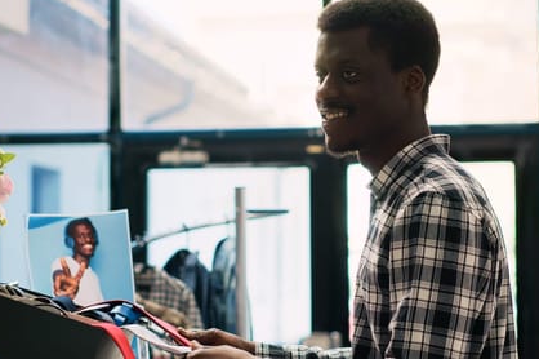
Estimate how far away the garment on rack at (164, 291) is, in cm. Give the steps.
Opposite edges: (134, 278), (201, 318)
Actual span ≈ 28.5 cm
Span in pixels = √((201 − 134)² + (318 − 278)²) = 78 px
Focal length ≈ 1570 px
Distance = focal length × actual span ÷ span in pixels = 1570 × 28.5 ÷ 78 = 573.7 cm
